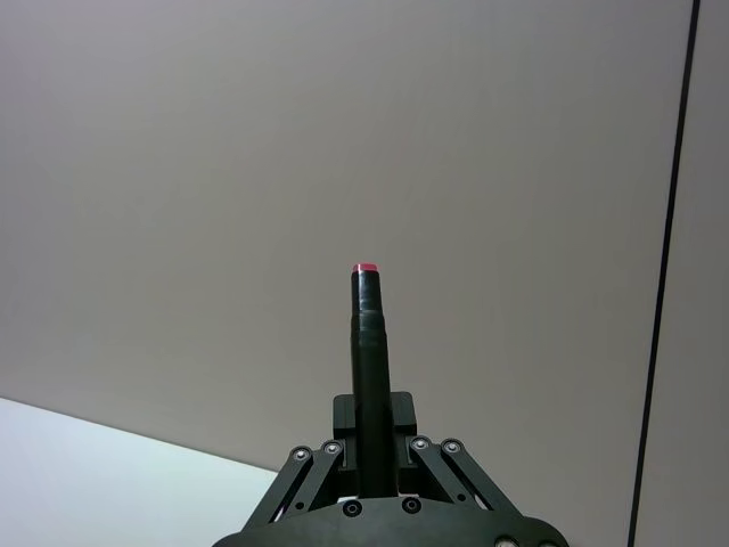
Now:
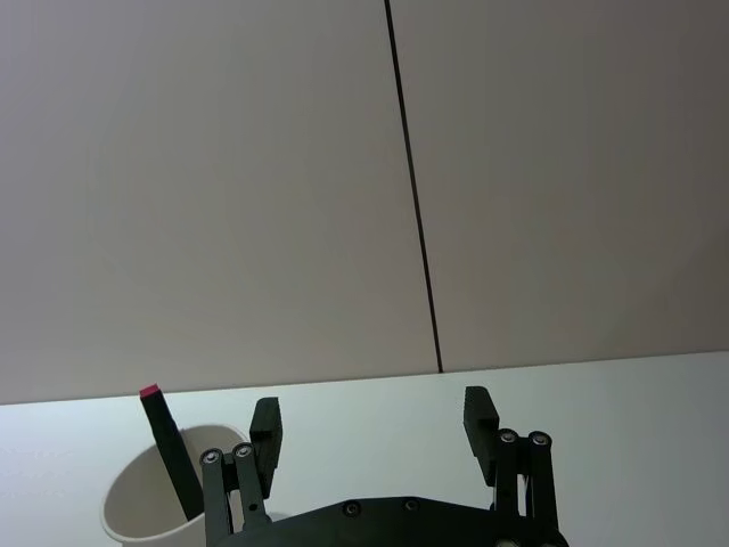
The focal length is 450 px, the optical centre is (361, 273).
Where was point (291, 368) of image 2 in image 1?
hidden
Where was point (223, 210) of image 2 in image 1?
[405, 277]
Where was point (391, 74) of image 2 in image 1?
[668, 164]
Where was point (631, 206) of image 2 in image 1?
out of view
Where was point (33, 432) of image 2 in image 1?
[118, 464]
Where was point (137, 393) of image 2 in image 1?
[232, 456]
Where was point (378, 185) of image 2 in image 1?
[611, 292]
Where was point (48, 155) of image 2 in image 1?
[242, 181]
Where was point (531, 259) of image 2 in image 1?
out of view
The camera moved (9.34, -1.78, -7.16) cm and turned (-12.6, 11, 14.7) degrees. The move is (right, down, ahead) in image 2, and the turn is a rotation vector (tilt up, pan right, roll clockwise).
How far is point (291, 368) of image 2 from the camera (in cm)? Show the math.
Same point in image 1: hidden, so can't triangulate
Depth by eye ≈ 53.8 cm
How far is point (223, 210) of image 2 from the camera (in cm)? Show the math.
Same point in image 1: (405, 277)
Lens distortion: small
With the camera's turn undone = (405, 277) rotated by (12.6, -11, -14.7) degrees = (306, 177)
Disparity in x = 306 − 223 = 83 px
Pixels from centre = 306 − 361 = -55 px
Depth = (focal length × move right − pixels from centre × move ahead) ÷ disparity = (450 × 9.34 − (-55) × (-7.16)) ÷ 83 = (4203 − 393.8) ÷ 83 = 3809.2 ÷ 83 = 45.9 cm
